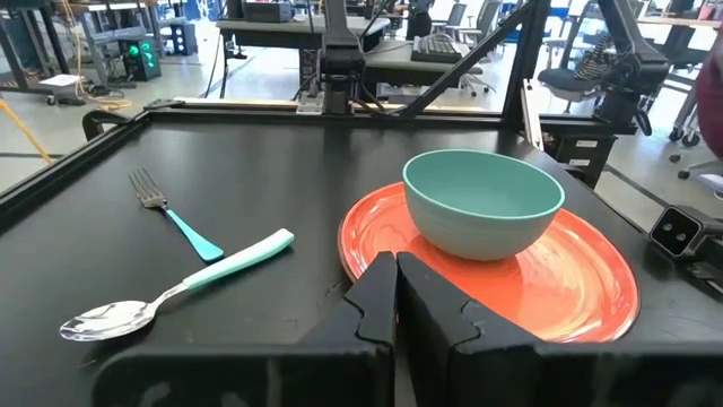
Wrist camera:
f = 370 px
The distance from the fingertips to the cutlery at pixel (182,287) is 26.0 centimetres.
